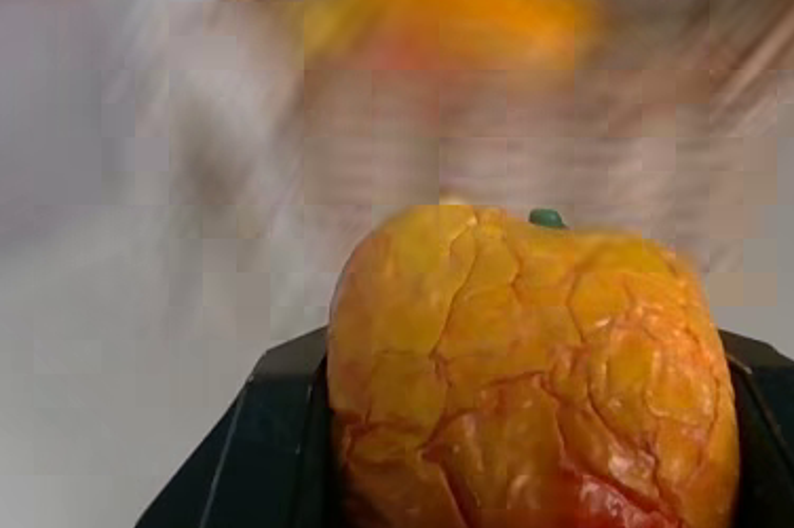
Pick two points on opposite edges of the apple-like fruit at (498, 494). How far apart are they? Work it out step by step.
Real size ≈ 3.4 cm
Edge pixels: (343, 494), (735, 494)
Size in pixels = 735 - 343 = 392 px
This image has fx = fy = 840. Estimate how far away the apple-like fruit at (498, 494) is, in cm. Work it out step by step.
Depth = focal length × real size / size in pixels = 840 × 3.4 / 392 = 7.3 cm
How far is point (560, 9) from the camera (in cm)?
27.8
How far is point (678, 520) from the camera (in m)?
0.07
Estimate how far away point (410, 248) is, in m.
0.08
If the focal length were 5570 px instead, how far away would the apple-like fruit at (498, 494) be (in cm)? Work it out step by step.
Depth = focal length × real size / size in pixels = 5570 × 3.4 / 392 = 48.3 cm
